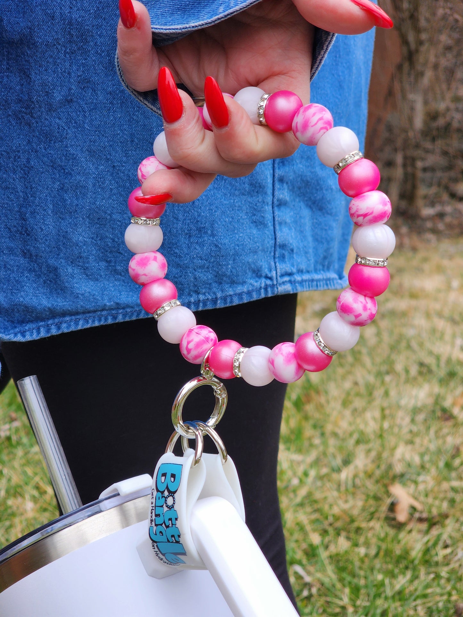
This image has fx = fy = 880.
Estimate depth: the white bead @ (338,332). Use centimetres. 33.5 centimetres
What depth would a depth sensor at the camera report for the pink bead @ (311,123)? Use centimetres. 32.5 centimetres
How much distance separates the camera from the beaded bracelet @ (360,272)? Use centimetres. 33.4 centimetres
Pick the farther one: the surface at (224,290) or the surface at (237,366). the surface at (224,290)
